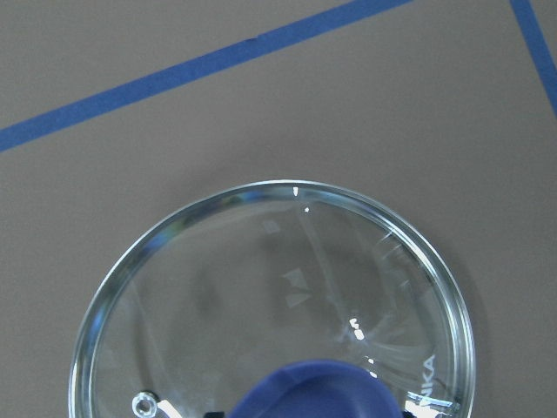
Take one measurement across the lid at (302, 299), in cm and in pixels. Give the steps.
True span ≈ 17.7 cm
Edge pixels: (93, 299), (461, 299)
Apparent span = 461 - 93 = 368 px
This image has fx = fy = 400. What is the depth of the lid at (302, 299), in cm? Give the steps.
Depth = focal length * true span / apparent span = 400 * 17.7 / 368 = 19.2 cm
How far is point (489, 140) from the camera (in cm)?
20.3
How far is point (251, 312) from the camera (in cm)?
19.7
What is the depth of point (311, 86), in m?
0.199
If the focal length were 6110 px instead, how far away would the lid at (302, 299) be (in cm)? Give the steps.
Depth = focal length * true span / apparent span = 6110 * 17.7 / 368 = 293.9 cm
